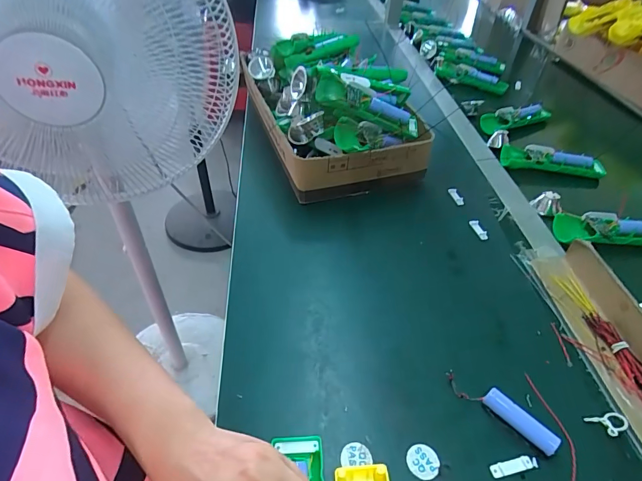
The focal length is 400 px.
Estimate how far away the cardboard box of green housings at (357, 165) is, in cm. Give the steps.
Edge pixels: (243, 72), (433, 142)
Physical size ≈ 34.6 cm
Size in the image = sqrt((433 - 243)^2 + (142 - 72)^2) = 202 px
Depth = focal length * physical size / size in the image = 400 * 34.6 / 202 = 68.5 cm
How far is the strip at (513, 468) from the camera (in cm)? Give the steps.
Edge pixels: (490, 472), (536, 460)
Physical size ≈ 4.0 cm
Size in the image = sqrt((536 - 490)^2 + (472 - 460)^2) = 48 px
Depth = focal length * physical size / size in the image = 400 * 4.0 / 48 = 33.3 cm
